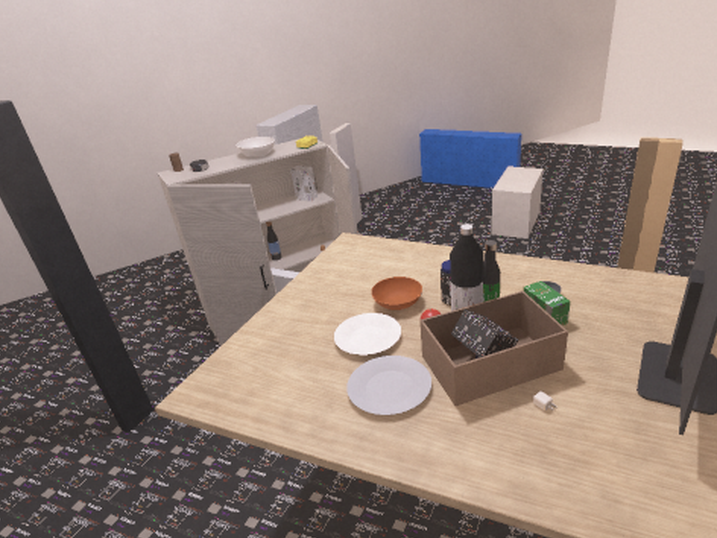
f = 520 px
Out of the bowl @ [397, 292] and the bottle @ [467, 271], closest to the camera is the bottle.
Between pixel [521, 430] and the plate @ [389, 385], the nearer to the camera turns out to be pixel [521, 430].
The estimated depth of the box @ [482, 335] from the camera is 1.20 m.
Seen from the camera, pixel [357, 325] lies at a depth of 1.49 m.
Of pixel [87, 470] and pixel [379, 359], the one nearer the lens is pixel [379, 359].
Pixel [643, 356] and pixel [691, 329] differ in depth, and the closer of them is pixel [691, 329].
